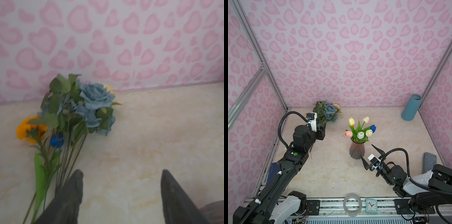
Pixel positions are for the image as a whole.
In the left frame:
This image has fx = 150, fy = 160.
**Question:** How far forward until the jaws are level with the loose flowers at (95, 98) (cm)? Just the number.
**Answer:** 27.8

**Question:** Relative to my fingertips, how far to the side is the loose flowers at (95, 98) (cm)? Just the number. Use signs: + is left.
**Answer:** 6.1

